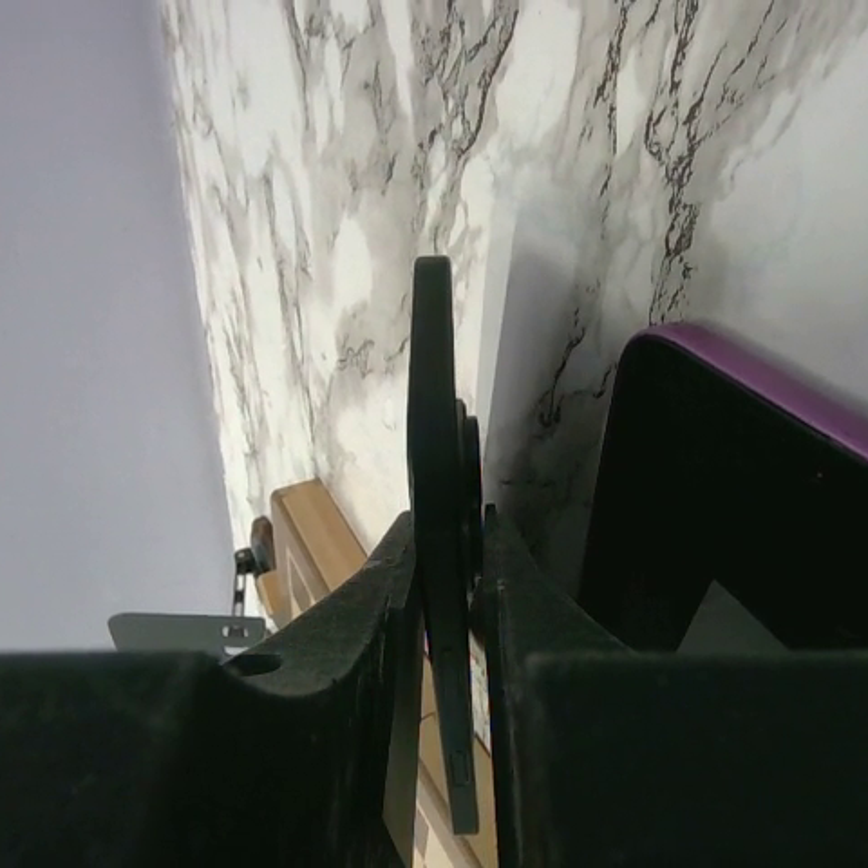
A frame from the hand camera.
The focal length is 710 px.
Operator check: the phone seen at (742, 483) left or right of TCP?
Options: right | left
right
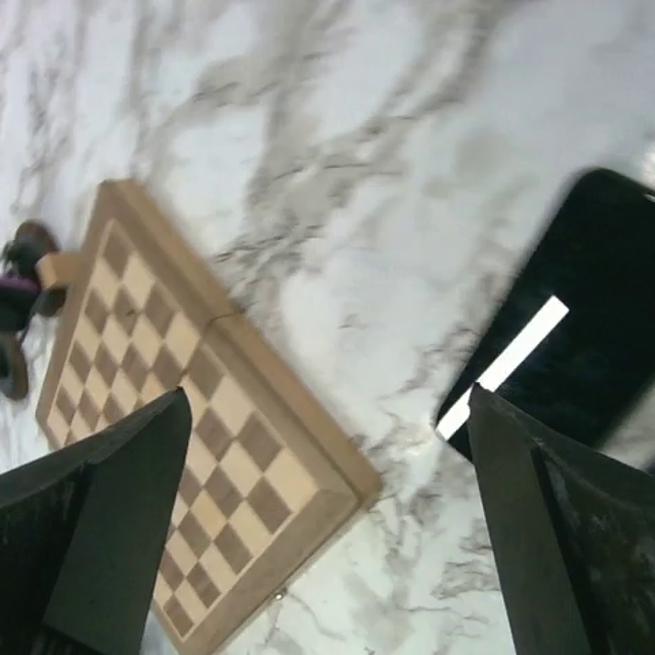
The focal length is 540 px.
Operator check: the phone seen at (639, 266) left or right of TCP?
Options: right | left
right
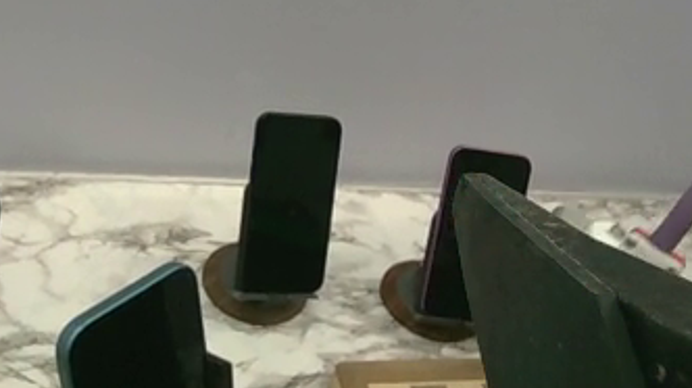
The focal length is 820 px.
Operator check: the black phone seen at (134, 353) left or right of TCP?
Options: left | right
left
